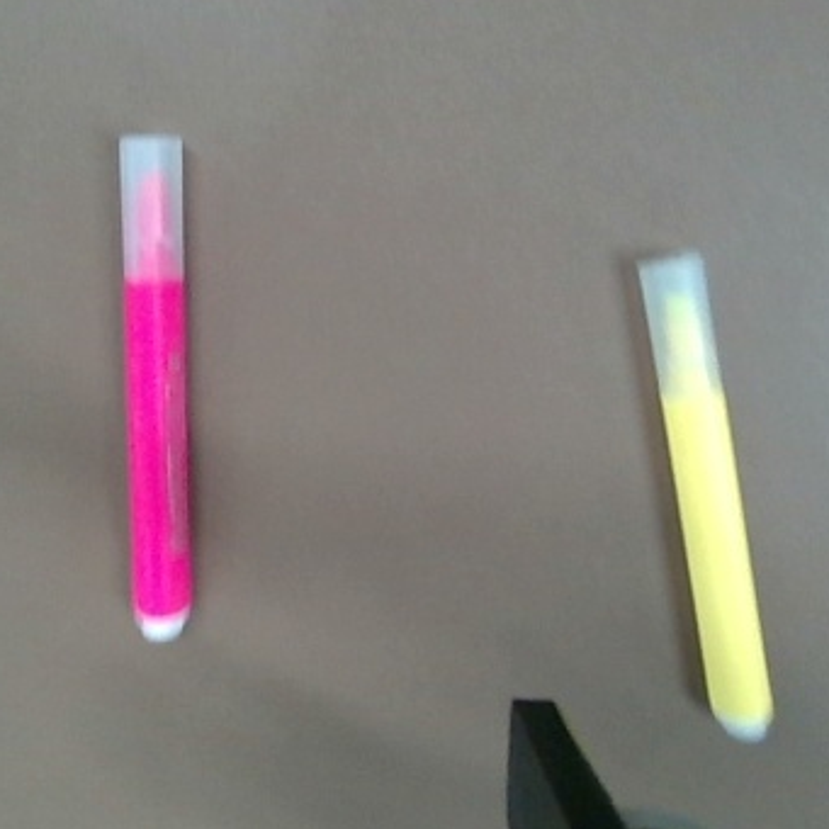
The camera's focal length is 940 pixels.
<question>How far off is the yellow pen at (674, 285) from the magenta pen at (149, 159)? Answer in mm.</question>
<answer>The distance is about 135 millimeters.</answer>
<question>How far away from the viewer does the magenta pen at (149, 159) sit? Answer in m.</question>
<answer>The camera is 0.237 meters from the magenta pen at (149, 159).</answer>
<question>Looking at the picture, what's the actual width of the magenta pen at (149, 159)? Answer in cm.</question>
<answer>Looks like 1.5 centimeters.</answer>
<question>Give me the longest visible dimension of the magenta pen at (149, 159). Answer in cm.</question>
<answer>My estimate is 13.4 centimeters.</answer>
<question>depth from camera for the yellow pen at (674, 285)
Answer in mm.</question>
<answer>It's roughly 235 millimeters from the lens.</answer>
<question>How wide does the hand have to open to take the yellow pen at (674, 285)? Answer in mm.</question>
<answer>I'd estimate 15 millimeters.</answer>
